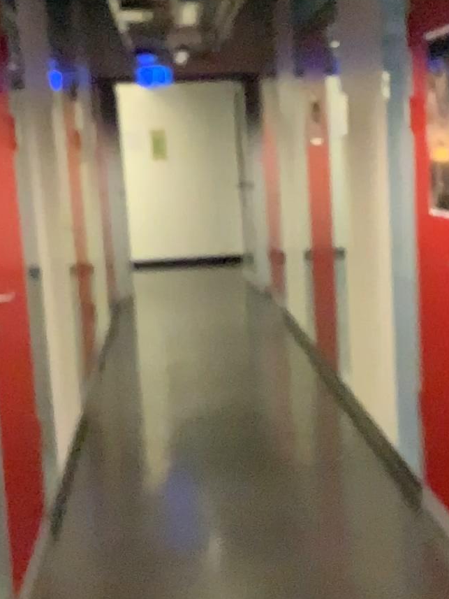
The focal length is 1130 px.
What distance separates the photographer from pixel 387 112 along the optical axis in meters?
4.80

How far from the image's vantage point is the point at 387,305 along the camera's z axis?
15.8ft

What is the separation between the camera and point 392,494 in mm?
4764

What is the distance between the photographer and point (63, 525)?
4.46 metres

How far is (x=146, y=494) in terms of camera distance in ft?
15.9

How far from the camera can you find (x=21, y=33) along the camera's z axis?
13.8 ft
